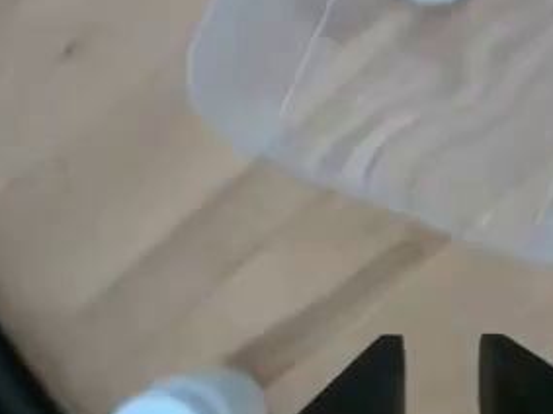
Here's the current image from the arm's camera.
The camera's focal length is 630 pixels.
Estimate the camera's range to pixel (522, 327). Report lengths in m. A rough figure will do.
0.25
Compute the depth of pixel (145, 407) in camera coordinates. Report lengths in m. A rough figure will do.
0.21
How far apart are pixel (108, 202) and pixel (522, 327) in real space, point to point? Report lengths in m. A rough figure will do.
0.19
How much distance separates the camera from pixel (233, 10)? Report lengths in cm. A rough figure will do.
29
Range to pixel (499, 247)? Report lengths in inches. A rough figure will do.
10
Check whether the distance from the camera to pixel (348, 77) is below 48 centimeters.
yes
